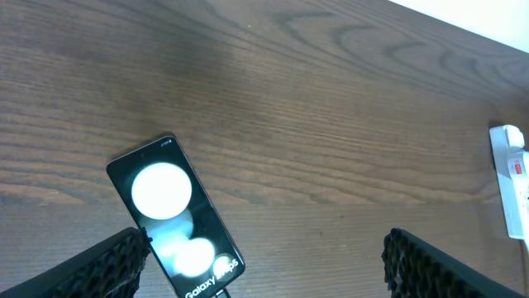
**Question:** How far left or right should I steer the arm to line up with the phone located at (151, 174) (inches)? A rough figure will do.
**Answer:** 4 left

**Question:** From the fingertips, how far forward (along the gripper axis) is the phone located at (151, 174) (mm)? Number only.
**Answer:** 155

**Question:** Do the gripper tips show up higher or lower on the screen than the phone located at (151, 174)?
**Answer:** lower

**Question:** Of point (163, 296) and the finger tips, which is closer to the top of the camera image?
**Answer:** the finger tips

